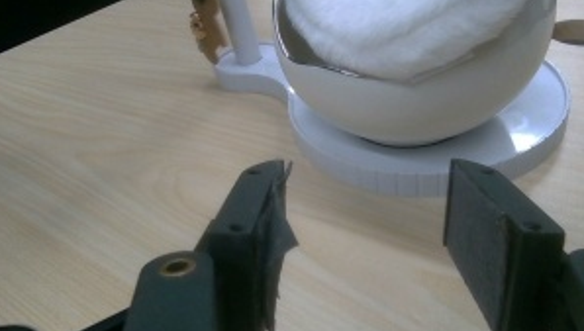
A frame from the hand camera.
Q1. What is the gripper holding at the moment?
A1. Nothing, its jaws are empty

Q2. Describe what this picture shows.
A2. Two dark gripper jaws reach over a light wooden surface towards a white bowl with fluffy white material in it, standing on a pale round base.

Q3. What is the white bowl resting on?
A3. A round, pale grey base

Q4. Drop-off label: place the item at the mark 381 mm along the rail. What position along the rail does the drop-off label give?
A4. The label gives 381 mm along the rail.

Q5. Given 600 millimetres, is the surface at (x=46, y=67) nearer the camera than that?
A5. yep

